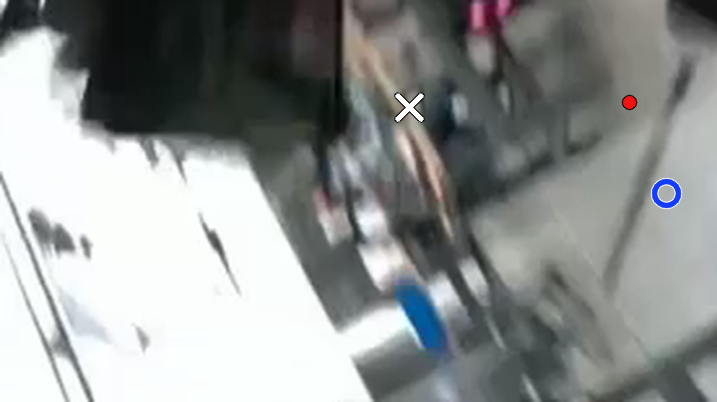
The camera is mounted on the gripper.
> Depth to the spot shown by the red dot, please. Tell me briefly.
I'd estimate 3.47m.
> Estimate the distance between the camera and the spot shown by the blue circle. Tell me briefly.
About 3.55m from the camera.
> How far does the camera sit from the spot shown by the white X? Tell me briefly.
It's roughly 3.74m from the lens.
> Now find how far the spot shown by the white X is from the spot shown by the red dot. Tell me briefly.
~0.94m
